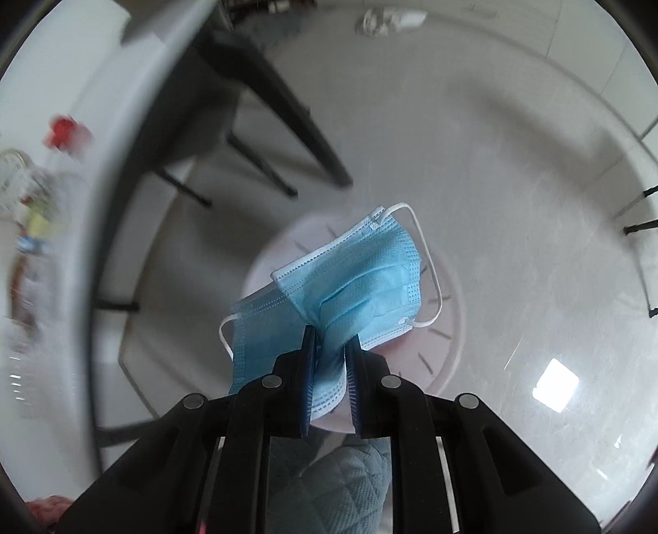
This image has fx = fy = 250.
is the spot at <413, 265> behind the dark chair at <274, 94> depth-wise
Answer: No
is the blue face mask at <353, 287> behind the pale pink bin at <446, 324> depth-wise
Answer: No
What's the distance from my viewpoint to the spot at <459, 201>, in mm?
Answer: Roughly 729 mm
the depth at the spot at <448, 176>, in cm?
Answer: Roughly 75 cm
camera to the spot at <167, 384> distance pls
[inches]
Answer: Roughly 40 in
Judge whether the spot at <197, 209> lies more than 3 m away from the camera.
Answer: No
